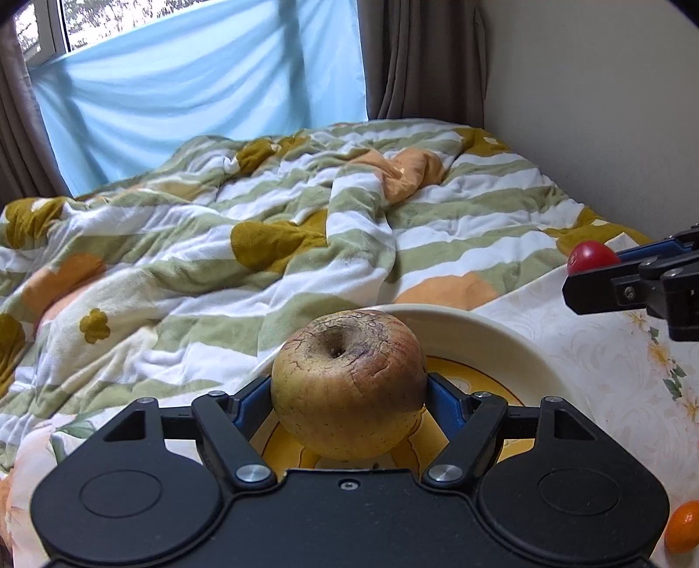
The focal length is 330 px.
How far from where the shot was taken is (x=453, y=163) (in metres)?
0.735

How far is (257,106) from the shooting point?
3.439 ft

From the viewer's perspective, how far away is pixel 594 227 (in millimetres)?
434

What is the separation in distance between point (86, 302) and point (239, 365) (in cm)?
35.9

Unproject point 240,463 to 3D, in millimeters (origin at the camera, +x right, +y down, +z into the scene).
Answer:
(-24, 35, 63)

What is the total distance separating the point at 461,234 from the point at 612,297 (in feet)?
1.726

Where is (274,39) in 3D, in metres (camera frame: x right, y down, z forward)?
(-0.277, -0.973, 0.875)

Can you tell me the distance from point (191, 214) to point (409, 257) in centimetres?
44.9

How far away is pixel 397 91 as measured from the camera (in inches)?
39.26

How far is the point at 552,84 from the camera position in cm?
64.7

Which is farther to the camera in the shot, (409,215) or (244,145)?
(244,145)

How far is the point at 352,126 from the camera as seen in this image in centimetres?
95.0

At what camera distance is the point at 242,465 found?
6.3cm

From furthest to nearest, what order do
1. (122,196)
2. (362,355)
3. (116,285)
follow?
(122,196), (116,285), (362,355)

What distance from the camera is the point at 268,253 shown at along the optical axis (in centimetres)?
52.2

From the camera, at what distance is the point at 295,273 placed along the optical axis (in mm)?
467

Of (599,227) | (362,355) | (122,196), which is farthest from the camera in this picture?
(122,196)

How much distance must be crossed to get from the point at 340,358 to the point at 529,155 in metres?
1.100

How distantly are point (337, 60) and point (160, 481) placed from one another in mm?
1376

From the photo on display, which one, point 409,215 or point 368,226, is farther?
point 409,215

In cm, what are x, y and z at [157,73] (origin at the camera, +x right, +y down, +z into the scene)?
(-70.7, -85.7, 81.2)

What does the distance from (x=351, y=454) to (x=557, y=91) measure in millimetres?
1043

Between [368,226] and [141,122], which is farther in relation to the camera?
[141,122]
